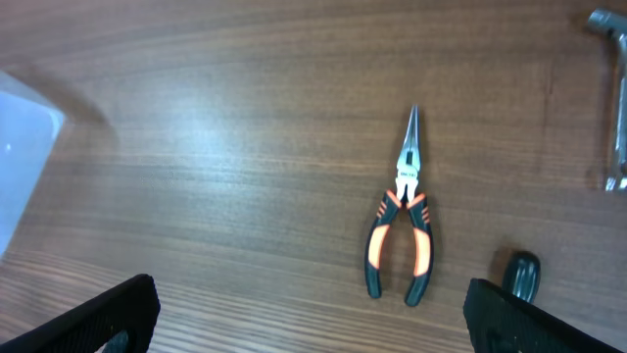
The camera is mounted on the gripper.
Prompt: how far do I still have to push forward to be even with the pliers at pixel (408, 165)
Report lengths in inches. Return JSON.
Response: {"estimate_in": 6.8}

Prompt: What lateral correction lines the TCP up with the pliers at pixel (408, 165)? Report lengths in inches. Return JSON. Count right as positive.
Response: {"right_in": 3.2}

